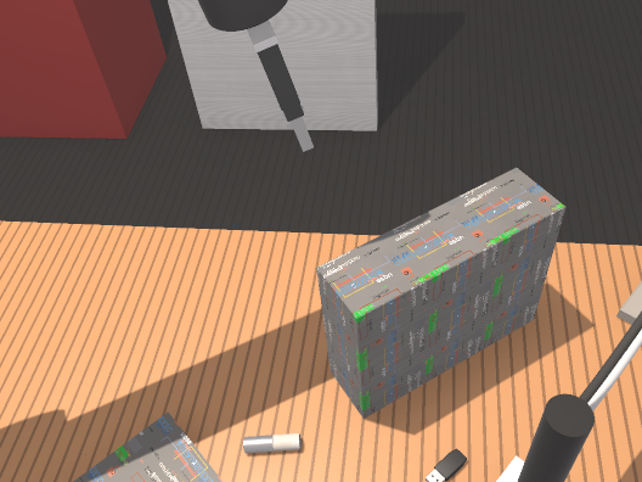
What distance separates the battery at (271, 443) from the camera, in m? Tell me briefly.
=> Approximately 0.569 meters.
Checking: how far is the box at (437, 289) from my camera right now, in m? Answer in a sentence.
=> That's 0.509 meters.
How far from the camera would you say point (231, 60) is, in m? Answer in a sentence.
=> It's about 1.947 meters away.
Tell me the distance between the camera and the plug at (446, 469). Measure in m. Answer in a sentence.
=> That's 0.547 meters.
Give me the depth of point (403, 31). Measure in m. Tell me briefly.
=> Roughly 2.455 meters.
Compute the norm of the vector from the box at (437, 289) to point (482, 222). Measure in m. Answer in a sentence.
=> I'd say 0.069 meters.
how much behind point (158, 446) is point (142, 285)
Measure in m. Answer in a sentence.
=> Point (142, 285) is farther by 0.150 meters.
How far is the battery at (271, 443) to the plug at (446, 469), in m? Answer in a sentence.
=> I'd say 0.153 meters.
